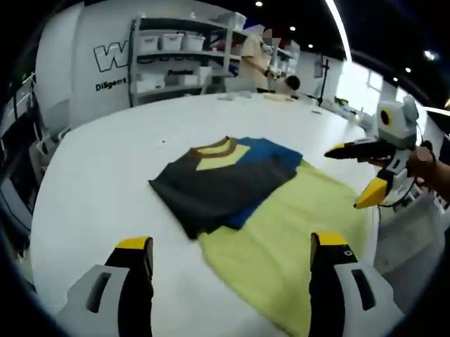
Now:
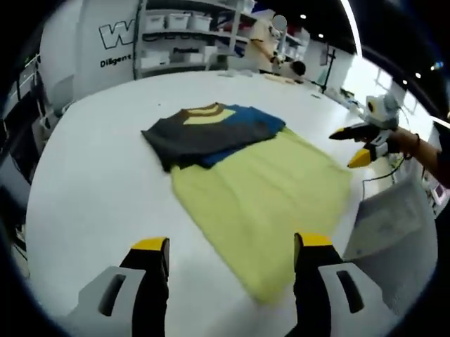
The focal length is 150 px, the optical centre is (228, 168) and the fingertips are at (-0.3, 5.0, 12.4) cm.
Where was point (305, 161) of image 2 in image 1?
[327, 197]
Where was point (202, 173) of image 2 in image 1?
[233, 237]
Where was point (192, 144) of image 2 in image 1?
[213, 198]
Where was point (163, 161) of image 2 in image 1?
[185, 224]
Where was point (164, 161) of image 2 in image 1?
[187, 225]
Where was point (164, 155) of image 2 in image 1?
[185, 218]
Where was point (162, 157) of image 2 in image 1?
[183, 221]
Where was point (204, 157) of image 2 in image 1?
[232, 216]
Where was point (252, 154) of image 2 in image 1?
[278, 202]
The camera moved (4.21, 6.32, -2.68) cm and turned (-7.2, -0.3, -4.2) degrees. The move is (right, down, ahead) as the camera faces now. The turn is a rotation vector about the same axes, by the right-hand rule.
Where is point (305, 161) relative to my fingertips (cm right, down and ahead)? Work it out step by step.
Same point in image 1: (327, 197)
Lens distortion: too large to triangulate
Depth by eye: about 30.3 cm
Right of the camera: about 17.3 cm
Down from the camera: about -1.6 cm
From the fingertips = (right, down, depth) - fingertips = (17.3, -1.6, 30.3) - (-0.3, 5.0, 12.4) = (17.6, -6.6, 17.9) cm
Would the fingertips close on that exact spot? no
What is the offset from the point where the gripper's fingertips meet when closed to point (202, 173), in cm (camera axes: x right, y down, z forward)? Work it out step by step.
Same point in image 1: (233, 237)
Lens distortion: too large to triangulate
Depth by eye: about 23.3 cm
Right of the camera = (x - centre x) * depth / focal length = (202 - 228) * 23.3 / 150 = -4.0 cm
Down from the camera = (y - centre y) * depth / focal length = (173 - 168) * 23.3 / 150 = 0.8 cm
From the fingertips = (right, down, depth) - fingertips = (-4.0, 0.8, 23.3) - (-0.3, 5.0, 12.4) = (-3.7, -4.2, 10.9) cm
Would the fingertips close on that exact spot? no
